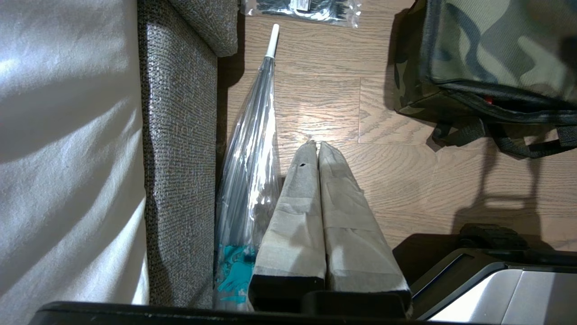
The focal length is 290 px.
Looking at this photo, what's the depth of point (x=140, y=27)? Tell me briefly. The camera is separated from point (x=140, y=27) by 27 cm.
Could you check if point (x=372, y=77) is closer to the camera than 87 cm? yes
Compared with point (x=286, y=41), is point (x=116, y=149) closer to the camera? yes
